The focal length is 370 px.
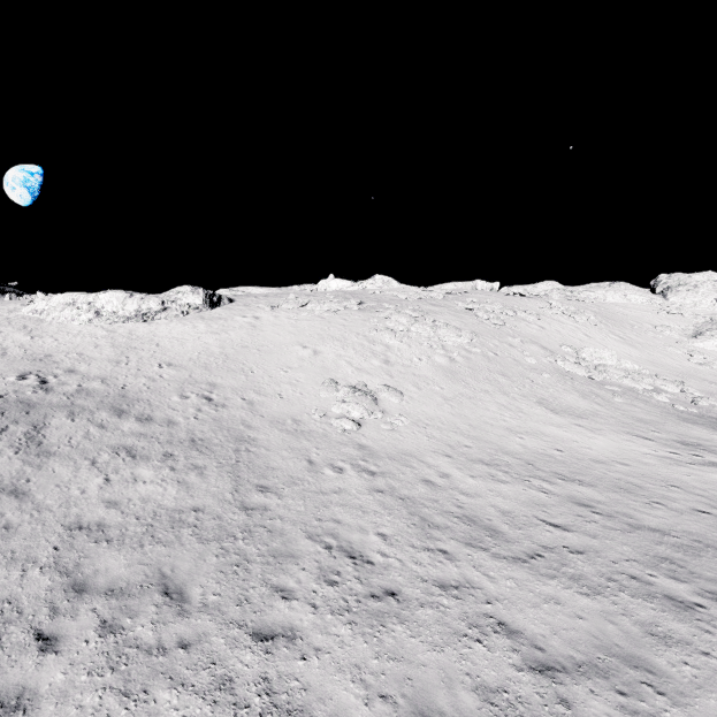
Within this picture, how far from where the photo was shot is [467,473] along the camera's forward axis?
13.8 meters

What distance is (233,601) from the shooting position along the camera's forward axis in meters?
7.55

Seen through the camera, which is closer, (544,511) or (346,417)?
(544,511)

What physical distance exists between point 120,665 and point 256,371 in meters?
15.9

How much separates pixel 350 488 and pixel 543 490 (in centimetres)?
691

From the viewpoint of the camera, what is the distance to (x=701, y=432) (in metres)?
19.7

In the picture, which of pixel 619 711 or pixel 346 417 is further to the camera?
pixel 346 417

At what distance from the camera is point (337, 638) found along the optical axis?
22.9ft

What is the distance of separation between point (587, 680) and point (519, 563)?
113 inches

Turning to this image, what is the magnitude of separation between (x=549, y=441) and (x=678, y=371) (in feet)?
74.0

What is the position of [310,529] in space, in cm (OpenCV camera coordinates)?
(-132, 468, 1000)

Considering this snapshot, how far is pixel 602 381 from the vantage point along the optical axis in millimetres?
25028

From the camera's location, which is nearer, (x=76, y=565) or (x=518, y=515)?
(x=76, y=565)

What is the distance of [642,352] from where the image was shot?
3376 centimetres

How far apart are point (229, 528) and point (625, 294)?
63.0m

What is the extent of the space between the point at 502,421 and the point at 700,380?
2268cm

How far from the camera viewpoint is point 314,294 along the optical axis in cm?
4086

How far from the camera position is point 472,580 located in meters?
8.67

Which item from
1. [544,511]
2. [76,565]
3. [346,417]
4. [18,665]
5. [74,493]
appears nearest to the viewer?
[18,665]

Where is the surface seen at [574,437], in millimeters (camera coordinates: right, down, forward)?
(10276, 3783, 17532)

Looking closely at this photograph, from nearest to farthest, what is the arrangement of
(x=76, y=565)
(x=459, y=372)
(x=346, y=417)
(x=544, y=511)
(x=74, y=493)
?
(x=76, y=565) < (x=74, y=493) < (x=544, y=511) < (x=346, y=417) < (x=459, y=372)

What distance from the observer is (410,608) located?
7.76 metres

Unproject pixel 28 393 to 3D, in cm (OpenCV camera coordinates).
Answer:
(-1433, 151, 1589)
